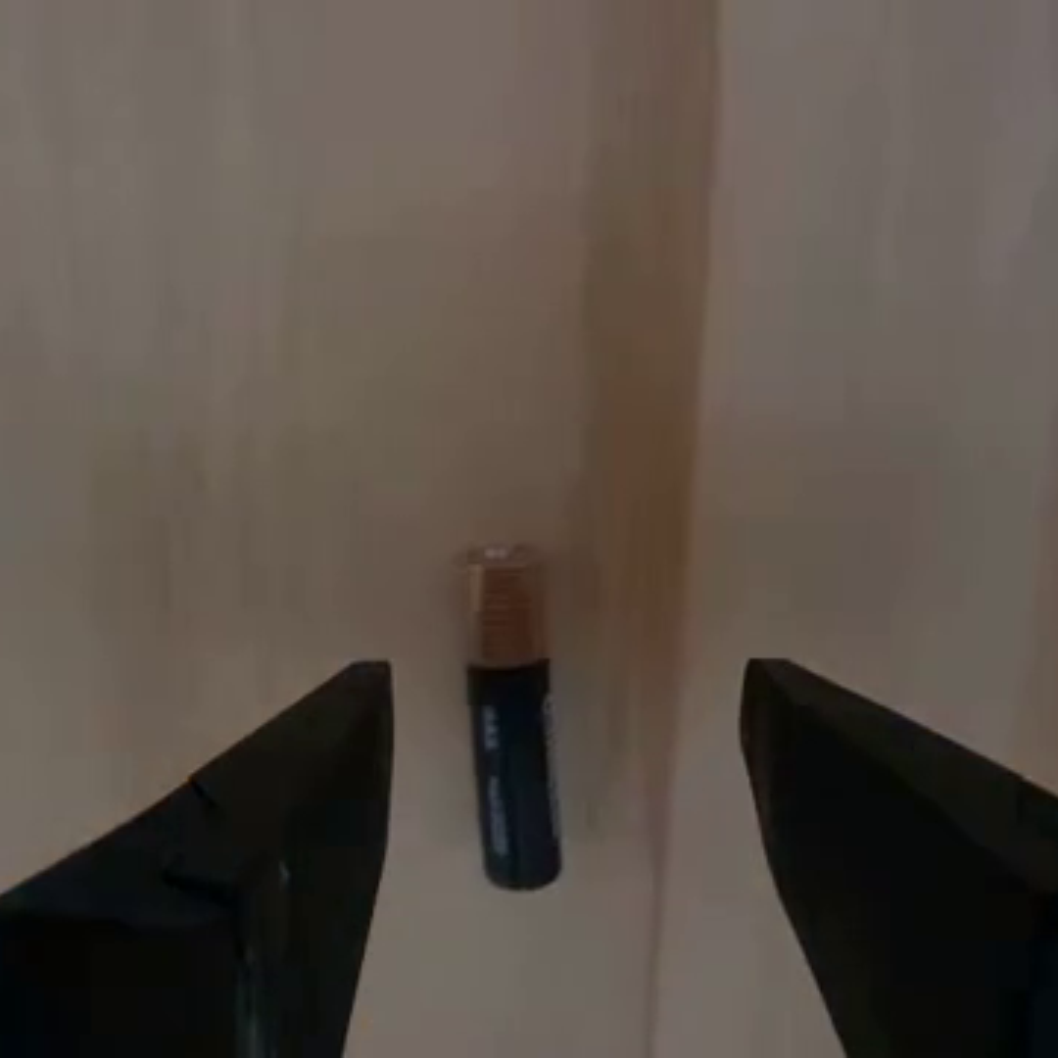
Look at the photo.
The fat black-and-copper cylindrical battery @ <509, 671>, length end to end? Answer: That's around 1.8 inches.
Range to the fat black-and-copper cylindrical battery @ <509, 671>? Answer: Depth: 4.6 inches.
